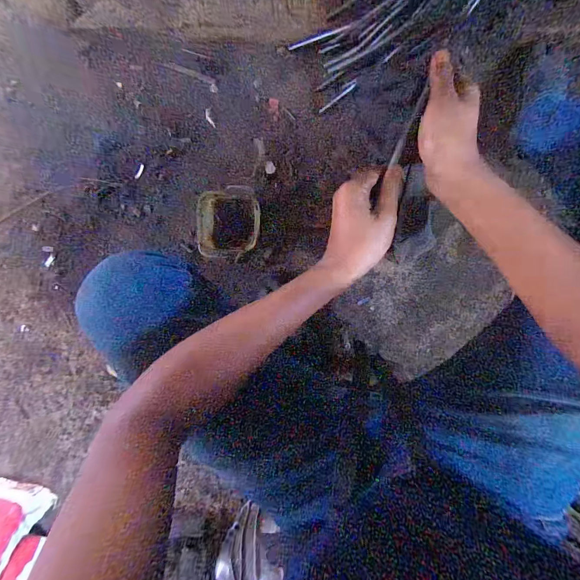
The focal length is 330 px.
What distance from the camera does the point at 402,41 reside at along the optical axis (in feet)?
1.78

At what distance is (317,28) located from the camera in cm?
68.0

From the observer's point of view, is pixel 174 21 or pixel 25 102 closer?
pixel 174 21

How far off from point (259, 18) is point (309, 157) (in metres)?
0.33

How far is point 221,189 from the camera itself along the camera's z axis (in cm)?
73.7

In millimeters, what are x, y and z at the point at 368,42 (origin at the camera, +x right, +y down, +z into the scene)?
(154, -480, 582)

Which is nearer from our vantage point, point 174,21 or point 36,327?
point 174,21

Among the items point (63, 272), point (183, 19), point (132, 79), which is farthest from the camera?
point (63, 272)

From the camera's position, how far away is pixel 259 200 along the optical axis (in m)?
0.74

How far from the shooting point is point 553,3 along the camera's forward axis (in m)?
0.56

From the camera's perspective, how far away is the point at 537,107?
52.8 centimetres

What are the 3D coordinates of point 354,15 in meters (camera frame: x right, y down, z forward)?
(0.130, -0.545, 0.595)

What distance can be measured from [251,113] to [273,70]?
0.11 m

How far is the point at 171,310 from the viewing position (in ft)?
3.46

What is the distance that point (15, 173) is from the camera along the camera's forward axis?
3.043 feet

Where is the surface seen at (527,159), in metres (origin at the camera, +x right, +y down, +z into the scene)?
(0.430, -0.237, 0.532)

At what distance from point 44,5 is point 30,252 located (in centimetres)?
67.8

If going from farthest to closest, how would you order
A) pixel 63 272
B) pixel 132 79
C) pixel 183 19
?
pixel 63 272 > pixel 132 79 > pixel 183 19

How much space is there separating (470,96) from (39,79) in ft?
3.85

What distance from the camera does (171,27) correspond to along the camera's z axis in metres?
0.73

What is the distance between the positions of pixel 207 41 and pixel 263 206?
402 mm

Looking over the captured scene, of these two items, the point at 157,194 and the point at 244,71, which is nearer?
the point at 244,71

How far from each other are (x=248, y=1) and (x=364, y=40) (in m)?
0.31
